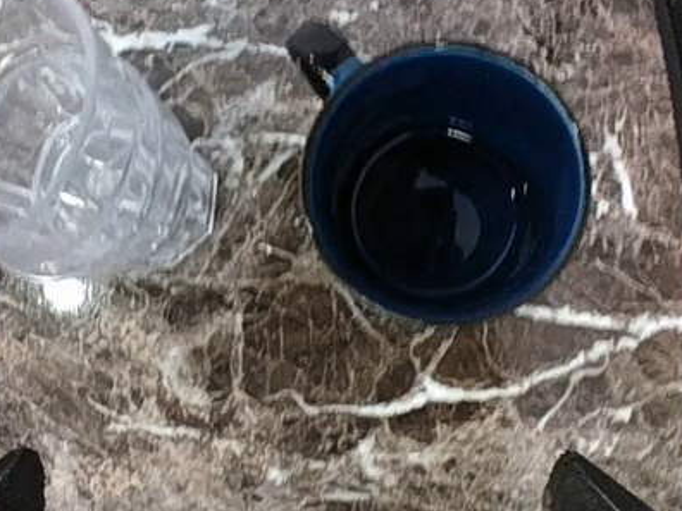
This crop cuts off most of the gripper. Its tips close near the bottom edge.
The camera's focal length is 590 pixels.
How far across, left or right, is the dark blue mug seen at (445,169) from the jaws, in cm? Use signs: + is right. 6.4
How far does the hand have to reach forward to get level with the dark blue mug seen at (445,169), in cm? 17.0
